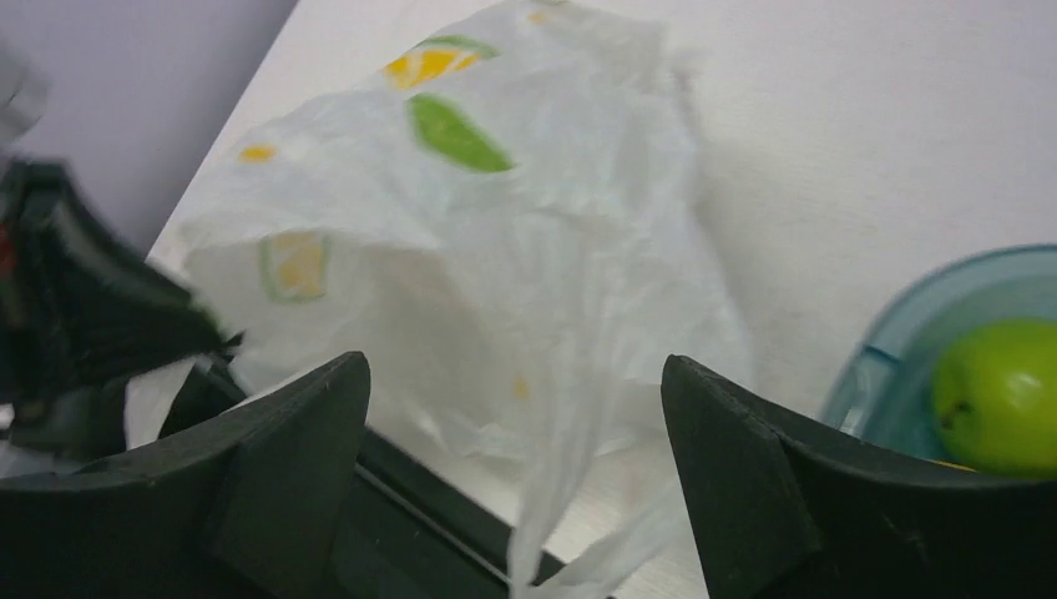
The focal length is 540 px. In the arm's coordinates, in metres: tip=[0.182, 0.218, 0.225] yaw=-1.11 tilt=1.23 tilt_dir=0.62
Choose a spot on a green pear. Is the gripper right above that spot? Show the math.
Green pear: pixel (996, 367)
Spot straight below the gripper: (608, 408)
Gap right in the image ≈ 0.156 m
Gap up in the image ≈ 0.016 m
Image right, in the arm's axes = (cos(yaw), sin(yaw)) = (cos(-1.11), sin(-1.11)) = (0.445, -0.896)
Image up, in the arm's axes = (-sin(yaw), cos(yaw)) = (0.896, 0.445)
Move = gap right × image right + gap up × image up = 0.156 × (0.445, -0.896) + 0.016 × (0.896, 0.445) = (0.084, -0.133) m
Goal = tip + move = (0.182, 0.218) + (0.084, -0.133) = (0.266, 0.085) m
Distance to move = √(0.084² + (-0.133)²) = 0.157 m
Lined up (within 0.02 m)? 0.157 ≥ 0.02, so no
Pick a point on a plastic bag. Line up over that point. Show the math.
Plastic bag: pixel (441, 225)
Spot straight below the gripper: (608, 408)
Gap right in the image ≈ -0.045 m
Gap up in the image ≈ 0.065 m
Image right, in the arm's axes = (cos(yaw), sin(yaw)) = (cos(-1.11), sin(-1.11)) = (0.445, -0.896)
Image up, in the arm's axes = (-sin(yaw), cos(yaw)) = (0.896, 0.445)
Move = gap right × image right + gap up × image up = -0.045 × (0.445, -0.896) + 0.065 × (0.896, 0.445) = (0.038, 0.069) m
Goal = tip + move = (0.182, 0.218) + (0.038, 0.069) = (0.220, 0.287) m
Distance to move = √(0.038² + 0.069²) = 0.079 m
Lined up already (within 0.02 m)? 0.079 ≥ 0.02, so no
